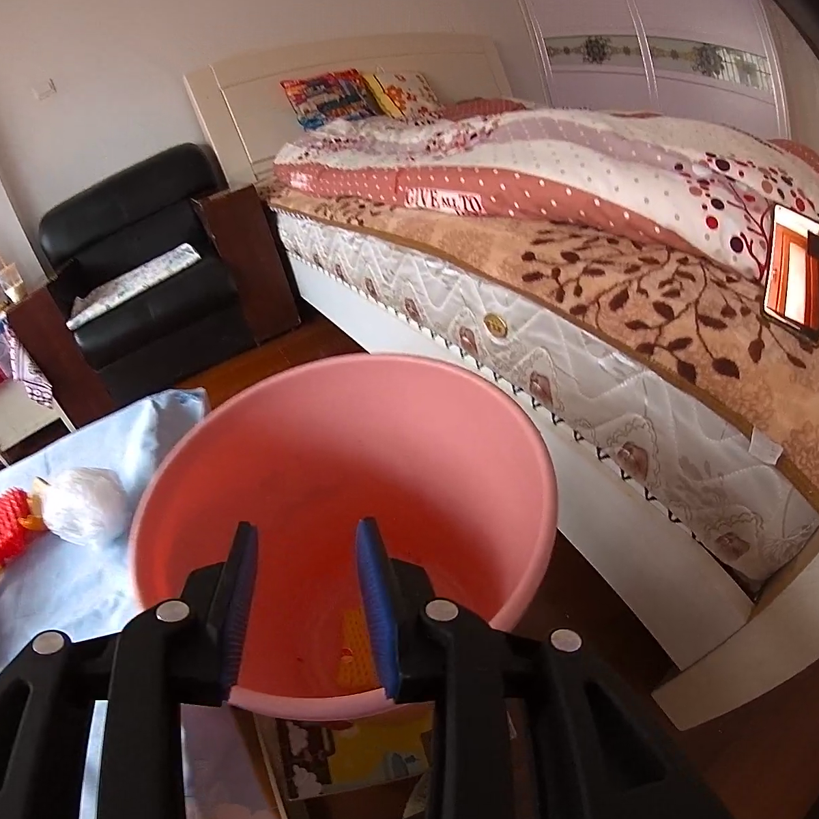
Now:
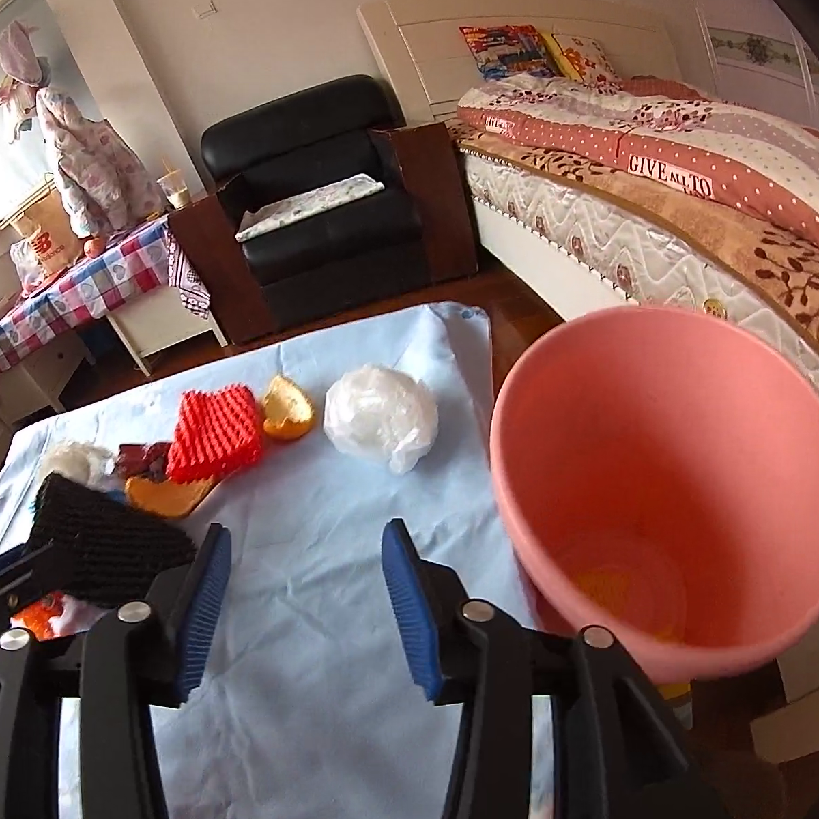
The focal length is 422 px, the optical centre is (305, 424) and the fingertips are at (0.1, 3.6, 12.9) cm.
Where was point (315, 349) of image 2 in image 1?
[71, 450]
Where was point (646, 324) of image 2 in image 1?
[326, 379]
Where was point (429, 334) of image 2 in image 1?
[143, 426]
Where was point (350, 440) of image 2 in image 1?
[65, 531]
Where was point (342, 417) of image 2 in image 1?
[52, 514]
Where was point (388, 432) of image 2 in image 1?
[82, 523]
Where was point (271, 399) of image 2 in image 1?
[34, 499]
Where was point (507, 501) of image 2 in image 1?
[135, 582]
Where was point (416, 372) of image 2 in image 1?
[125, 465]
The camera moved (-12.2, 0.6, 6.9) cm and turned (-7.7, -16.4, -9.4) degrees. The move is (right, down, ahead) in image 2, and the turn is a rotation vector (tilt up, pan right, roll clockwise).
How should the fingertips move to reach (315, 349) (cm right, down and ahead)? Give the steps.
Same point in image 1: (71, 450)
Lens distortion: too large to triangulate
Estimated depth ≈ 34.6 cm
Right of the camera = (x - centre x) * depth / focal length = (315 - 305) * 34.6 / 422 = 0.8 cm
Down from the camera = (y - centre y) * depth / focal length = (349 - 424) * 34.6 / 422 = -6.1 cm
Offset = (right, down, depth) - fingertips = (0.8, -6.1, 34.6) - (0.1, 3.6, 12.9) = (0.7, -9.7, 21.7) cm
Between the fingers? no
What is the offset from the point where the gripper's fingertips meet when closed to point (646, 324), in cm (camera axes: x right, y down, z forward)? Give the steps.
Same point in image 1: (326, 379)
Lens distortion: too large to triangulate
Estimated depth ≈ 19.9 cm
Right of the camera ≈ 21.9 cm
Down from the camera ≈ -6.4 cm
Offset = (right, down, depth) - fingertips = (21.9, -6.4, 19.9) - (0.1, 3.6, 12.9) = (21.8, -10.0, 7.0) cm
Between the fingers? no
